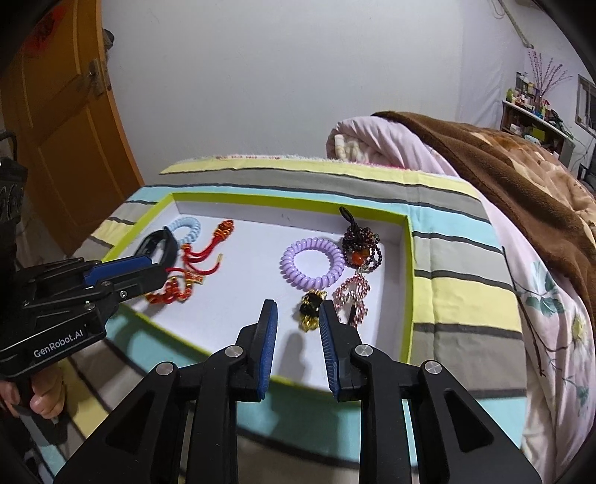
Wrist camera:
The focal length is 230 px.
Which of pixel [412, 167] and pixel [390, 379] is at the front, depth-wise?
pixel [390, 379]

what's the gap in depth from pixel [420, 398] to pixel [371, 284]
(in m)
about 0.116 meters

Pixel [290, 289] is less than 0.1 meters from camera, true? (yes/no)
no

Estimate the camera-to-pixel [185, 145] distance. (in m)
about 1.087 meters

